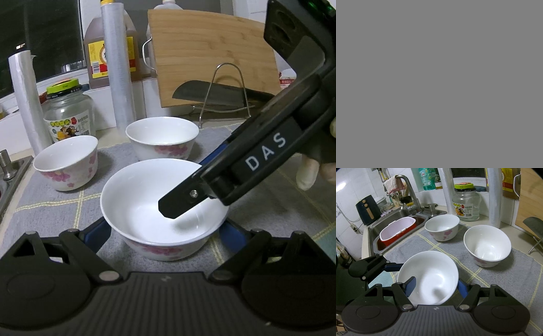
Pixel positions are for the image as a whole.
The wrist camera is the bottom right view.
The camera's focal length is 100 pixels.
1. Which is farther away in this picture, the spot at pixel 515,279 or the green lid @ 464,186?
the green lid @ 464,186
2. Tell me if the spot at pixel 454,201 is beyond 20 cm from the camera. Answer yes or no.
yes
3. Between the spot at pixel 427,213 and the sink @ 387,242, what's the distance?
27.9 cm
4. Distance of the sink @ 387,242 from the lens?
38.3 cm
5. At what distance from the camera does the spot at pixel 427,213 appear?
51.3 cm
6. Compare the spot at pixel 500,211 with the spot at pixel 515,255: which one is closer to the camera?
the spot at pixel 515,255
